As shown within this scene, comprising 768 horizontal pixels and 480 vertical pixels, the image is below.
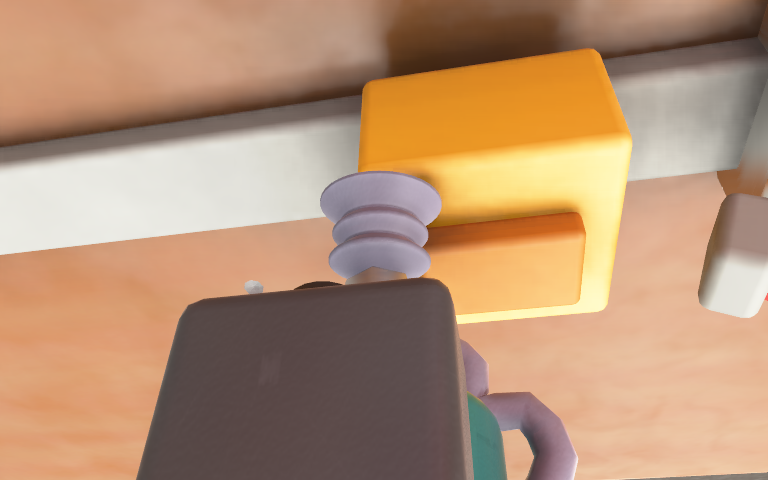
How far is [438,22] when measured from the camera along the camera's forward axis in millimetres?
149

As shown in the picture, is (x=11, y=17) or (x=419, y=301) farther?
(x=11, y=17)

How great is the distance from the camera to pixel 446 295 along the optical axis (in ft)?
0.217

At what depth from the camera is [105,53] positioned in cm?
15.6

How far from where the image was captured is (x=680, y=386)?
0.938ft

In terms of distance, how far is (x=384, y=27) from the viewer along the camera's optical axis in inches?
5.90

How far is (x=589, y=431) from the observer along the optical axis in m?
0.325

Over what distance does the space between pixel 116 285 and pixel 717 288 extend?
0.654 feet

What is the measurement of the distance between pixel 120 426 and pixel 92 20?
24.5 cm

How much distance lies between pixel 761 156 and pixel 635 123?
31mm

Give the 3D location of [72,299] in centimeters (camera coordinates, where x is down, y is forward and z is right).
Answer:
(2.3, 23.9, -12.1)

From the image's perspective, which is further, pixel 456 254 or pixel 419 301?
pixel 456 254

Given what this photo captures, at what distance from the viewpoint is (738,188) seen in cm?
16.8

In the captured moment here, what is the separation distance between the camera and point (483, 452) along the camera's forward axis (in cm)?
8.4

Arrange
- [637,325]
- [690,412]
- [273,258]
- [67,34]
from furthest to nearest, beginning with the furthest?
[690,412], [637,325], [273,258], [67,34]

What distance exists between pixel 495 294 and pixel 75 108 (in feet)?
0.407

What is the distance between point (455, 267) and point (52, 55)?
11.6cm

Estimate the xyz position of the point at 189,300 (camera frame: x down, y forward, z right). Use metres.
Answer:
(0.023, 0.239, -0.075)

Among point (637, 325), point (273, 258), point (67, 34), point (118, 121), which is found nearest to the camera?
point (67, 34)

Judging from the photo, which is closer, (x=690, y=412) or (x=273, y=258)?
(x=273, y=258)

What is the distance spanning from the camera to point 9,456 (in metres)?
0.362

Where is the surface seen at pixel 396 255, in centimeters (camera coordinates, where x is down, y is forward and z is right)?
(0.3, 11.4, 0.2)

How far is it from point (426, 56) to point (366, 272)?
69 millimetres
